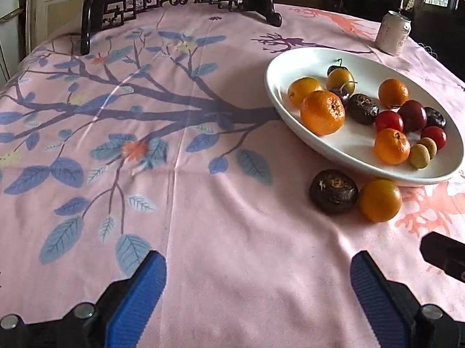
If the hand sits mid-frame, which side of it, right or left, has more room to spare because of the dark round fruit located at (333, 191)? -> left
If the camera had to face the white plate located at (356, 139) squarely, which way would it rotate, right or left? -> right
